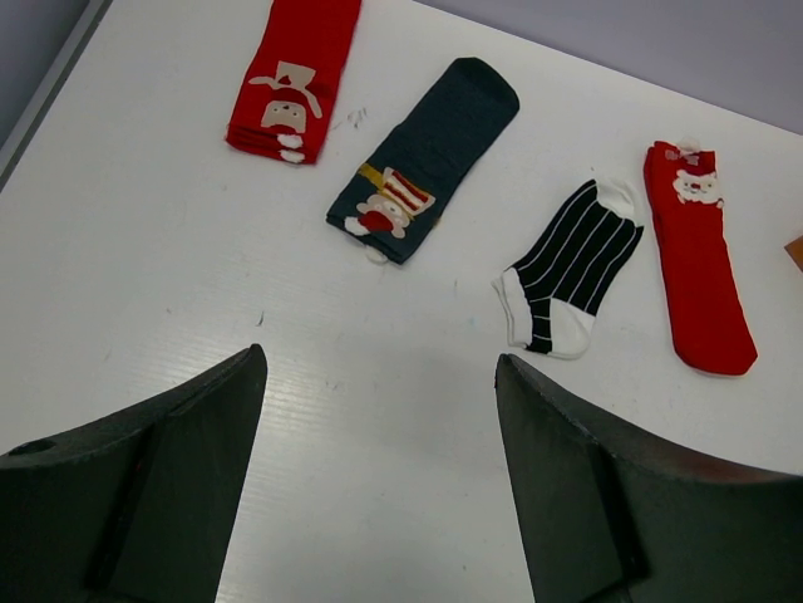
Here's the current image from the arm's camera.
Prompt: After mirroring the image top-to-bottom, which would appear higher, the black-and-white striped sock at <550, 292> or the navy fabric sock at <399, 191>?
Response: the black-and-white striped sock

Prompt: If the goal is to get the black-and-white striped sock at <550, 292> nearer the photo's vertical midline, should I tap its right or left side?
Response: right

